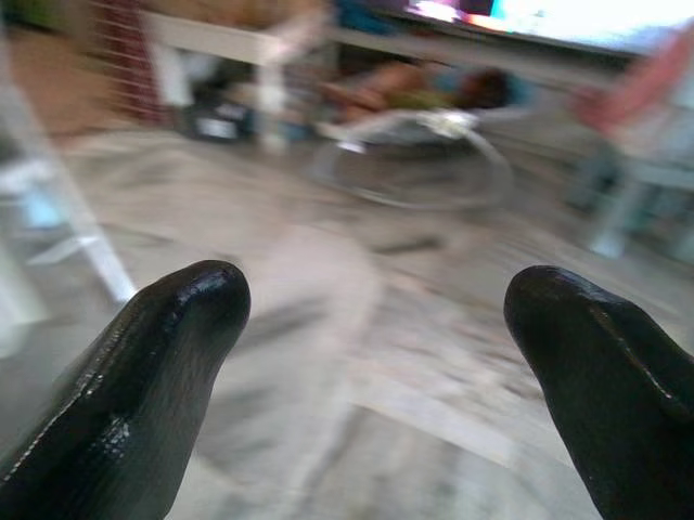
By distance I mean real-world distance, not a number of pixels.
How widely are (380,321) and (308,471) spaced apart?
36.3cm

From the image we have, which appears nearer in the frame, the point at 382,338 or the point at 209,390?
the point at 209,390

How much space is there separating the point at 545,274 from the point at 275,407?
0.856 m

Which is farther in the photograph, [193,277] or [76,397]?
[193,277]

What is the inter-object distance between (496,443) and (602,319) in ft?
2.902

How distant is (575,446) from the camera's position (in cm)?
7.8

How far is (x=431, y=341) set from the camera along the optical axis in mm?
994

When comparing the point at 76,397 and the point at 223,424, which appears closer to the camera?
the point at 76,397

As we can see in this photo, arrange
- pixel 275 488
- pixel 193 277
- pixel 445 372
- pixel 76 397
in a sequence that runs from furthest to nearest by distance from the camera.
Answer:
1. pixel 445 372
2. pixel 275 488
3. pixel 193 277
4. pixel 76 397

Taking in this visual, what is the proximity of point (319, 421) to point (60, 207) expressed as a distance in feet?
2.184

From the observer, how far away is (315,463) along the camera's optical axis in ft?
2.669

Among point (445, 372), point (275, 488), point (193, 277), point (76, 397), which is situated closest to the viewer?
point (76, 397)

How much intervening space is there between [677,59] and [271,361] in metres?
1.053

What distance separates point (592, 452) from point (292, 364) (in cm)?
90.2

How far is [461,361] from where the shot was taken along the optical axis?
37.94 inches

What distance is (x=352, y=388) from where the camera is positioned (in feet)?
2.980

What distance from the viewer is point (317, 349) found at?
3.172 feet

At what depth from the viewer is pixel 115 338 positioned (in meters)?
0.066

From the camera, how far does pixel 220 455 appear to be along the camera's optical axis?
0.814 m

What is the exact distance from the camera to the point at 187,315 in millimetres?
73

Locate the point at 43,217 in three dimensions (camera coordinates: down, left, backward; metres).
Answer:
(-0.082, 0.600, -0.858)

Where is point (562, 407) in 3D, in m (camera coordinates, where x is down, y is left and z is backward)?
(0.028, -0.039, -0.081)

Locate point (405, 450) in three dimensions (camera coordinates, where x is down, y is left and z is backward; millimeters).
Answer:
(364, -103, -836)
